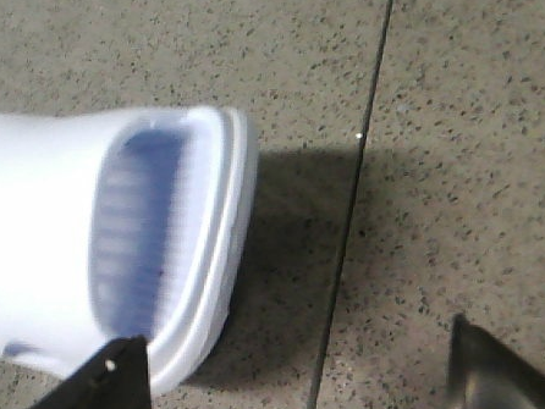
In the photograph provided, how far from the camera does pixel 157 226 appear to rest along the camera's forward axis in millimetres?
189

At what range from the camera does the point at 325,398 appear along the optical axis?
216 millimetres

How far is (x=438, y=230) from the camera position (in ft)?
0.72

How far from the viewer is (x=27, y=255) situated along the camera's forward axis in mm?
196

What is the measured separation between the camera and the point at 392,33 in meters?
0.27

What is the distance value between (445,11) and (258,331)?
155 millimetres

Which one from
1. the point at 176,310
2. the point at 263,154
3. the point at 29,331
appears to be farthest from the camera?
the point at 263,154

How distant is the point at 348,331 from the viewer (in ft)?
0.73

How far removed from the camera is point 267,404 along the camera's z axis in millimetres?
227

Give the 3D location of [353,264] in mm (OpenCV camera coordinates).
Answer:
(31, 23, 231)

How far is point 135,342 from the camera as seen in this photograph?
109 millimetres

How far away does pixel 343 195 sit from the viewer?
0.25 m

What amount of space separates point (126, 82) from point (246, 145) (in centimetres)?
18.9

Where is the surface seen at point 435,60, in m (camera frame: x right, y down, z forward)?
(0.067, -0.059, 0.248)

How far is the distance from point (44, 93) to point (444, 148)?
0.893 ft

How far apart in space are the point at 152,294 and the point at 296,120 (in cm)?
12.2

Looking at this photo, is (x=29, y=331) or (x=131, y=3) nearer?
(x=29, y=331)

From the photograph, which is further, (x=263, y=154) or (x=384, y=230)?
(x=263, y=154)

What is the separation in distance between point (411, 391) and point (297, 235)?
0.08 metres

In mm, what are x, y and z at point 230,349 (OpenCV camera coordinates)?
(-17, 59, 245)

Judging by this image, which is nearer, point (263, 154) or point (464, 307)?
point (464, 307)

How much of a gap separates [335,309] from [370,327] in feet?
0.05

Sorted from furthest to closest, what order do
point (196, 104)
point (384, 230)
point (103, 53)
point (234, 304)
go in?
point (103, 53) → point (196, 104) → point (234, 304) → point (384, 230)
